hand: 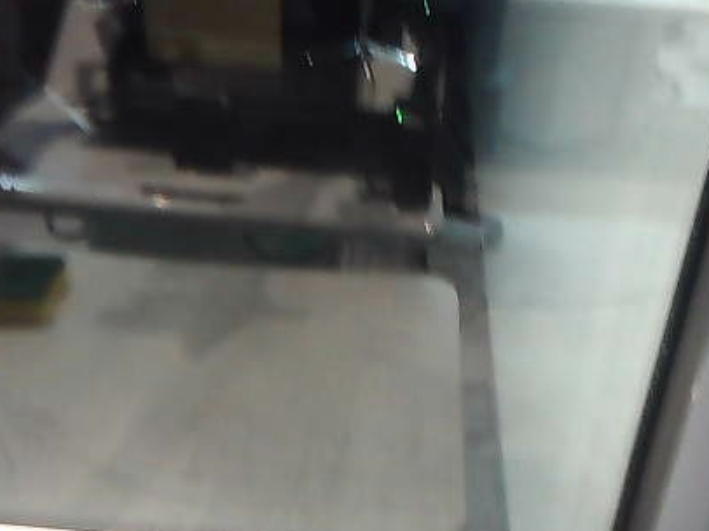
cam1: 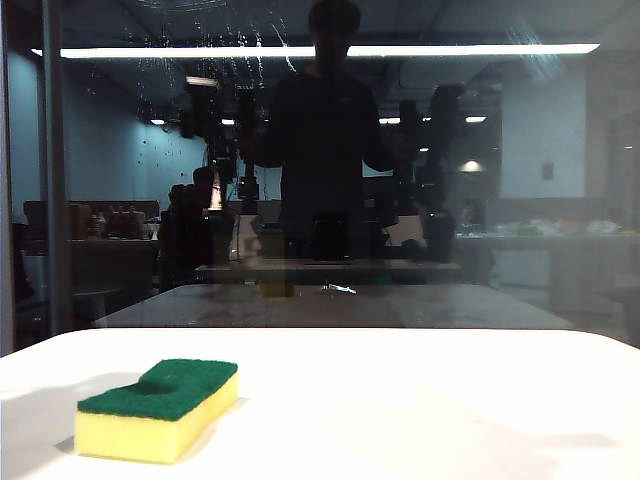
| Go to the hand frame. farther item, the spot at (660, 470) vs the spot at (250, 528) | the spot at (250, 528) |
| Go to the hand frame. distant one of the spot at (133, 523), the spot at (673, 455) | the spot at (133, 523) |
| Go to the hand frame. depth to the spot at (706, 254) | 45.4 centimeters |
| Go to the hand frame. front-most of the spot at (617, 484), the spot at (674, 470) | the spot at (674, 470) |
